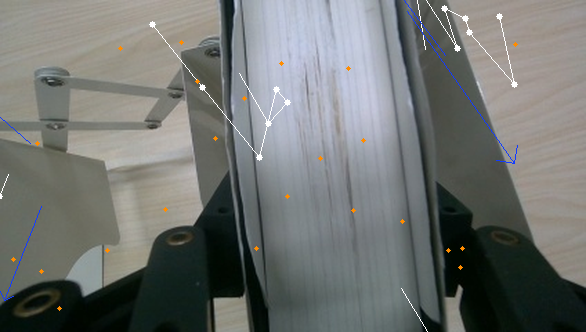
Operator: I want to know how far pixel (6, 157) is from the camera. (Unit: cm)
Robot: 17.3
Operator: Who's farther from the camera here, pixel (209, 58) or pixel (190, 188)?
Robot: pixel (190, 188)
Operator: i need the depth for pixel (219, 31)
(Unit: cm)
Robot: 29.4
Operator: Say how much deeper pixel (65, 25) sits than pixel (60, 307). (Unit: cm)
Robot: 25.1
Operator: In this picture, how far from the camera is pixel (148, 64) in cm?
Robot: 29.4
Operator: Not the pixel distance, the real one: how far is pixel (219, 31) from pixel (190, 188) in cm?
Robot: 15.6
